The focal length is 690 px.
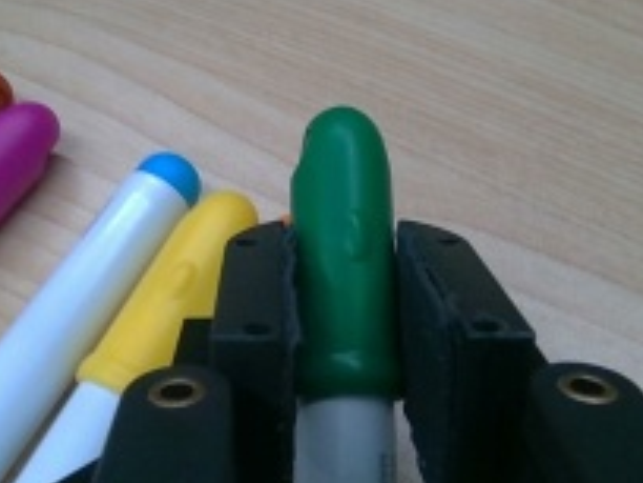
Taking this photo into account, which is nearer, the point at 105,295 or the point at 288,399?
the point at 288,399

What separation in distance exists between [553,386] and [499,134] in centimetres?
10.8

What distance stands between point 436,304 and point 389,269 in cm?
2.0

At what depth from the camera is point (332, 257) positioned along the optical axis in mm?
97

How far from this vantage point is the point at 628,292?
143 millimetres

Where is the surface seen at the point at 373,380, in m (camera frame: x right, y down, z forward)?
(0.007, 0.018, 0.088)

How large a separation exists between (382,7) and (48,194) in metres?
0.103

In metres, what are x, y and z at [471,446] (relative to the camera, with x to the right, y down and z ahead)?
(0.016, 0.022, 0.074)

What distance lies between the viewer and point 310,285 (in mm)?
96

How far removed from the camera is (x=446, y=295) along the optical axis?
0.261 ft

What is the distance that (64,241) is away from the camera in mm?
147

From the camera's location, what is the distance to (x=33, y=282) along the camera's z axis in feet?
0.464

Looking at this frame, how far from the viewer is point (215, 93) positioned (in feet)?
0.567

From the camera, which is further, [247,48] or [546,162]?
[247,48]

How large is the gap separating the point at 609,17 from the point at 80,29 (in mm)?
146

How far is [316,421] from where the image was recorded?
0.087 metres

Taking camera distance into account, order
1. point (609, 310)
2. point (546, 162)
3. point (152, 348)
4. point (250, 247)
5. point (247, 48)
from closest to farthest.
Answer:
point (250, 247) → point (152, 348) → point (609, 310) → point (546, 162) → point (247, 48)

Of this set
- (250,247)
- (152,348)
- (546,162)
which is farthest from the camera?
(546,162)

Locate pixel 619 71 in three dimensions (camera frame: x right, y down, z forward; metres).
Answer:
(0.076, -0.044, 0.178)

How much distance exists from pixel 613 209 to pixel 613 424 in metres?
0.102

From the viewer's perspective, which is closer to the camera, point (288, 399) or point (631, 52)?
point (288, 399)

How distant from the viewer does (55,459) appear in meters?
0.108

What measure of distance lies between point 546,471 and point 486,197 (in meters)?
0.098
